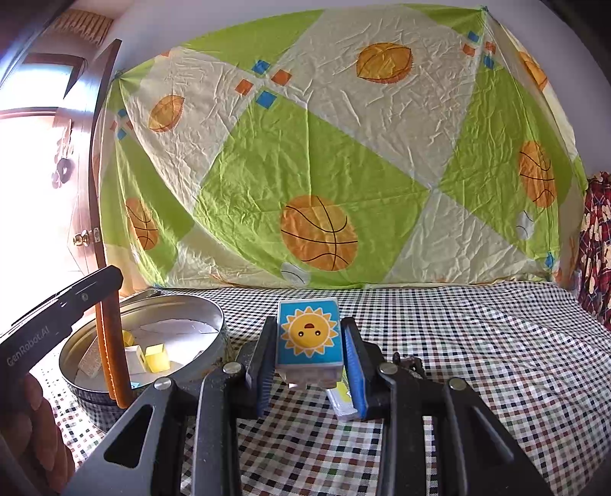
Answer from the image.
Query: Work out how far the surface at [395, 298] is from the camera's viewpoint.
Result: I'd estimate 443 mm.
Query: Which object has the greater depth, the surface at [214, 322] or the surface at [417, 296]?
Result: The surface at [417, 296], by depth.
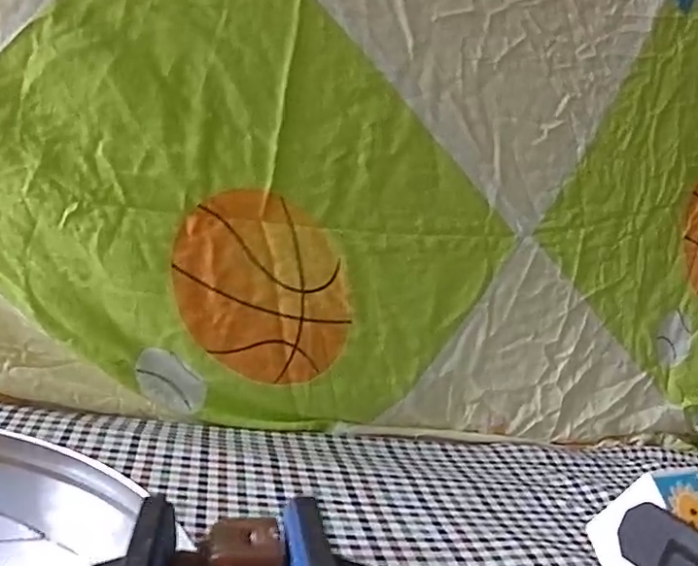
Query: Work out how far the surface at [643, 160] is from the camera's viewpoint.
Result: I'd estimate 588 mm.
Query: Which object has the greater depth, the surface at [456, 15] or the surface at [647, 310]?
Result: The surface at [647, 310], by depth.
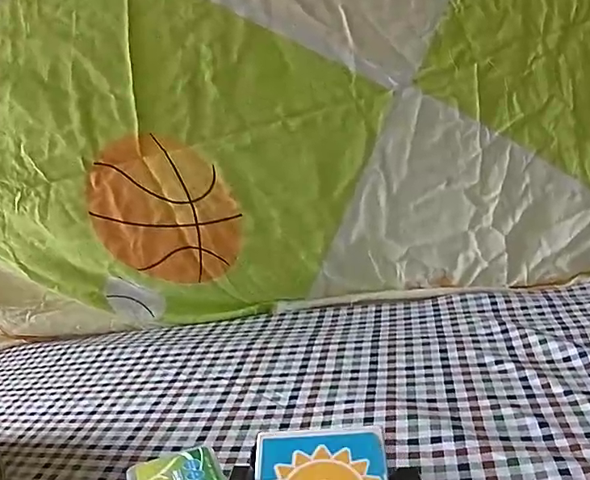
Query: Work out how far the surface at [372, 14] is from the camera's viewpoint.
Result: I'd estimate 423 mm.
Query: Which object has the greater depth, the surface at [540, 282] or the surface at [462, 338]?
Result: The surface at [540, 282], by depth.
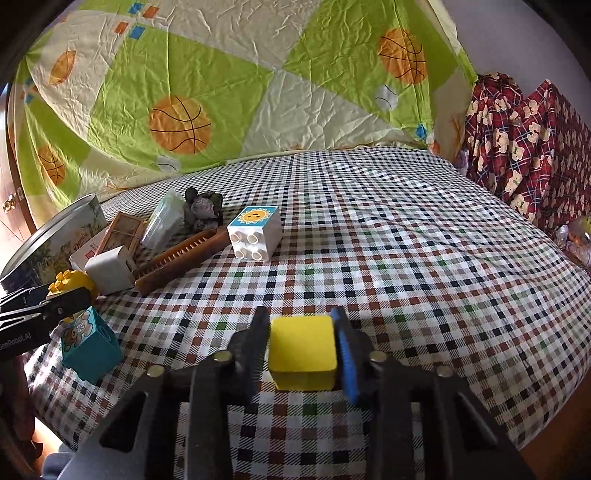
Query: Work out how far the surface at [313, 129] is from the camera's viewpoint.
Result: I'd estimate 459 mm.
Query: Which object has the greater depth, the surface at [434, 212] or the surface at [132, 306]?
Result: The surface at [434, 212], by depth.
